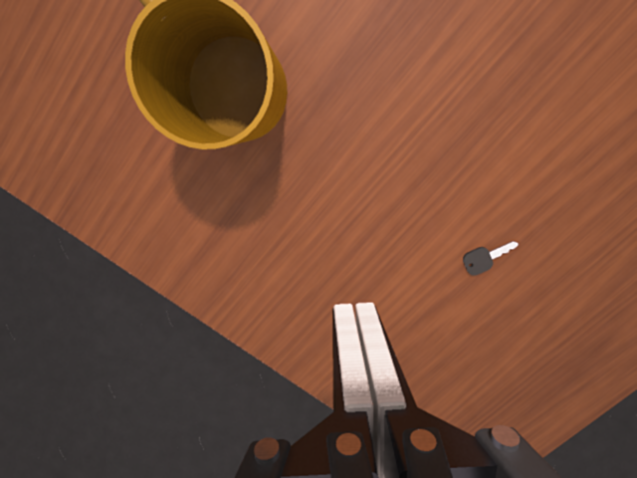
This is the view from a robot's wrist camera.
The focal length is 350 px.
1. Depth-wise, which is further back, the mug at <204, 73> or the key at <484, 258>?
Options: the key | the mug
the key
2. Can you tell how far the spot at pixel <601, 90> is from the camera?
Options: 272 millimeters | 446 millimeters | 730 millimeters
272 millimeters
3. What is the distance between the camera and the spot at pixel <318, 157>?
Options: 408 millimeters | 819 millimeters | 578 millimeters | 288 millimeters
288 millimeters
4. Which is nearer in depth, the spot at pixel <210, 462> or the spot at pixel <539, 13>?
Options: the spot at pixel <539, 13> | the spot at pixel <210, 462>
the spot at pixel <539, 13>
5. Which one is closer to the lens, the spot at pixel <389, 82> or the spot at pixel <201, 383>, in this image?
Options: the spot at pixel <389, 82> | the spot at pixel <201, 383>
the spot at pixel <389, 82>
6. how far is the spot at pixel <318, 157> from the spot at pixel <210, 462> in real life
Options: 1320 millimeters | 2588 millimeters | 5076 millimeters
1320 millimeters
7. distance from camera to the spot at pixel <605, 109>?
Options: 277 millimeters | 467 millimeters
277 millimeters
